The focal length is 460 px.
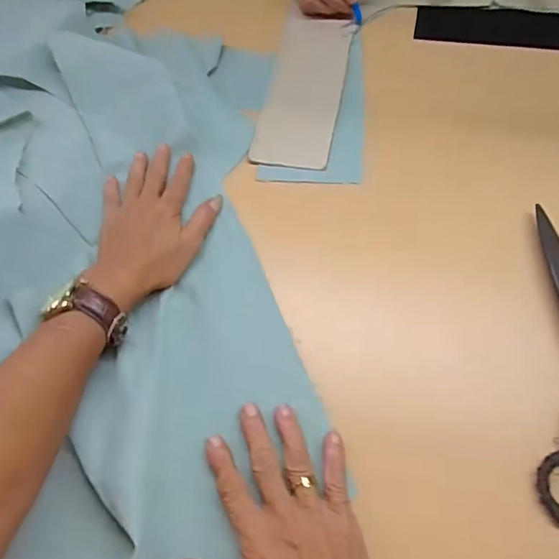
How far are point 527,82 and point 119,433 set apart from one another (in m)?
0.482

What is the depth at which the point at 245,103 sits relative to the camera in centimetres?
45.9

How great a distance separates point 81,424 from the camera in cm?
31.1

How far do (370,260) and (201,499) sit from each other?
230mm

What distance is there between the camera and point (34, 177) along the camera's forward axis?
0.397 metres

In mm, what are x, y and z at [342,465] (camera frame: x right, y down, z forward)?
(41, 121, 300)

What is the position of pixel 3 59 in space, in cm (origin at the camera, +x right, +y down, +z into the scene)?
(-26.0, -20.7, 43.5)

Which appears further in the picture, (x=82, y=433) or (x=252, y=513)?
(x=82, y=433)

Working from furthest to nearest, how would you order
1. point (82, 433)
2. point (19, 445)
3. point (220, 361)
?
point (220, 361), point (82, 433), point (19, 445)

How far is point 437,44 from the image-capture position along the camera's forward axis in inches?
19.10

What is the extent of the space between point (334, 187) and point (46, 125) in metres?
0.274

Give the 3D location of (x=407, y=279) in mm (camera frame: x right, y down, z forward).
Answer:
(109, 0, 395)

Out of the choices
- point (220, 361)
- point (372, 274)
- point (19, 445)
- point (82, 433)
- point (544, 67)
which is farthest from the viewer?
point (544, 67)

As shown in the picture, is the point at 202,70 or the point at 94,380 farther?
the point at 202,70

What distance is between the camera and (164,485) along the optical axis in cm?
29.7

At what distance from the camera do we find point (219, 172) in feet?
1.398

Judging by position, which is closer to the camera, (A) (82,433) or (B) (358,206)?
(A) (82,433)

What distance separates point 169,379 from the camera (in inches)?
13.12

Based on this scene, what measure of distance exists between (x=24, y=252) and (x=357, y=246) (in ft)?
0.896

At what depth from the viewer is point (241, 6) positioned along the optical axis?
53.7cm

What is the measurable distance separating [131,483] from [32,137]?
1.046 feet

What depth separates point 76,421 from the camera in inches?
12.25

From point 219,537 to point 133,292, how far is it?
0.177m
